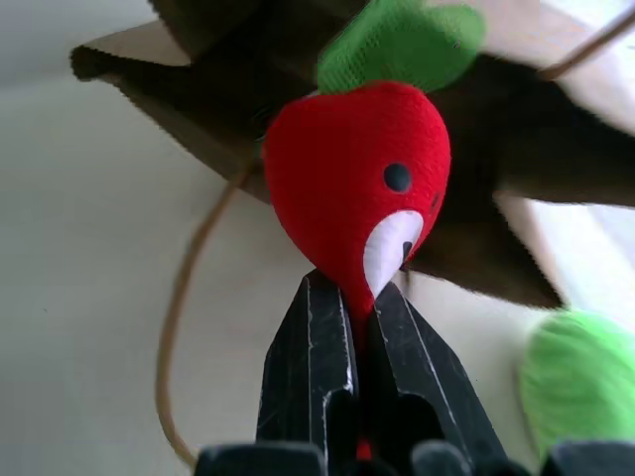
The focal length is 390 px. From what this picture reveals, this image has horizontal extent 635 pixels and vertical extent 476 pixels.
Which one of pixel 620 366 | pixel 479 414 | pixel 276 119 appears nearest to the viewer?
pixel 479 414

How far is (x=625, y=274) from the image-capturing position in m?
0.265

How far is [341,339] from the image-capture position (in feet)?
0.209

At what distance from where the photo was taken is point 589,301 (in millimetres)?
246

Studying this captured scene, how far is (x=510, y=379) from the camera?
0.208 meters

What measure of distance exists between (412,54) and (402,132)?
0.023 m

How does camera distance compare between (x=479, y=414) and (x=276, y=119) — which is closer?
(x=479, y=414)

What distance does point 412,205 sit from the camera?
0.255ft

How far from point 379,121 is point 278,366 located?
0.164 feet

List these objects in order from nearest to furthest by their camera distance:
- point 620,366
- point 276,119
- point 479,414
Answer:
point 479,414 < point 276,119 < point 620,366

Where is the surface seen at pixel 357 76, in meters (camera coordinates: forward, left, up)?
(0.087, -0.010, 0.036)

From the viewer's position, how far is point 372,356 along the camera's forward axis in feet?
0.223

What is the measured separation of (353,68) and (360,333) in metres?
0.058

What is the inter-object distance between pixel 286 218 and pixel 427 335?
36 mm

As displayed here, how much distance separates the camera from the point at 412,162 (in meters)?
0.077

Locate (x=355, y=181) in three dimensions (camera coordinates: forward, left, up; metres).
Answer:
(0.075, -0.008, 0.011)

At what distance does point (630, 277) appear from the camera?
26.5 centimetres

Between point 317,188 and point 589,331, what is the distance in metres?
0.168

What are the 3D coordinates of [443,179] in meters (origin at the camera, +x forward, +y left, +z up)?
(0.081, -0.027, 0.012)

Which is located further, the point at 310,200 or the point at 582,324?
the point at 582,324

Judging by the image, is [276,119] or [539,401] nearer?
[276,119]

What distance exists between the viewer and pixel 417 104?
0.261 feet

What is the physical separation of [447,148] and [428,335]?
3.9 cm
